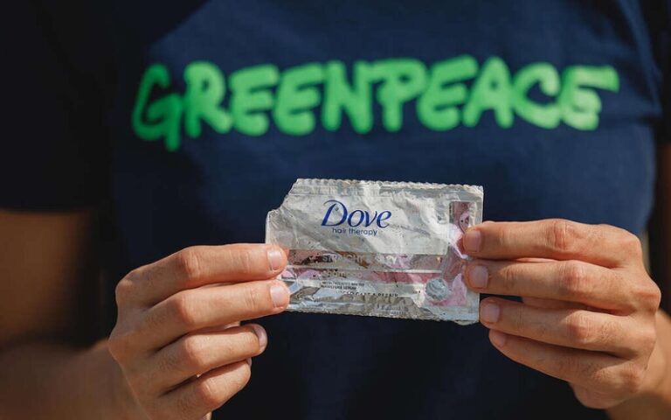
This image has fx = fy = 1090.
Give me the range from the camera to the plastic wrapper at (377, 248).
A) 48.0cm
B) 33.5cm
A
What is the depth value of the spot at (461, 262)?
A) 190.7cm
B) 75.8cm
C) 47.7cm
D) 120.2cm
C
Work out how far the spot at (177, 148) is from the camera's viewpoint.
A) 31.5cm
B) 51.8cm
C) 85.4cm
B
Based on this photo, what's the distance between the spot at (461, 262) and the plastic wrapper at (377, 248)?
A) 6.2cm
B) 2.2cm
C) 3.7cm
C
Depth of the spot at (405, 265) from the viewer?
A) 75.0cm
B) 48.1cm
B
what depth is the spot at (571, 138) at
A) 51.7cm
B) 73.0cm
A
